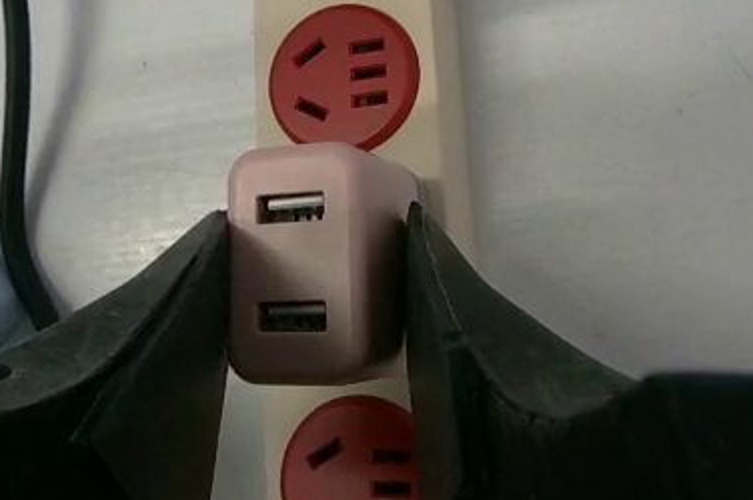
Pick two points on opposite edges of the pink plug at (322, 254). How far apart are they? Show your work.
Real size ≈ 4.1 cm
Opposite edges: (322, 143), (322, 385)
Size in the image = 385 - 143 = 242 px
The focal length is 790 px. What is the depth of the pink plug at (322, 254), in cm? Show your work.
Depth = focal length · real size / size in the image = 790 · 4.1 / 242 = 13.4 cm
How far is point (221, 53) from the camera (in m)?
0.23
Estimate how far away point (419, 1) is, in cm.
18.0
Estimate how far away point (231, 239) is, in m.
0.14
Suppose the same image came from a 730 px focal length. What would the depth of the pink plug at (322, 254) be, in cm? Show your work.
Depth = focal length · real size / size in the image = 730 · 4.1 / 242 = 12.4 cm
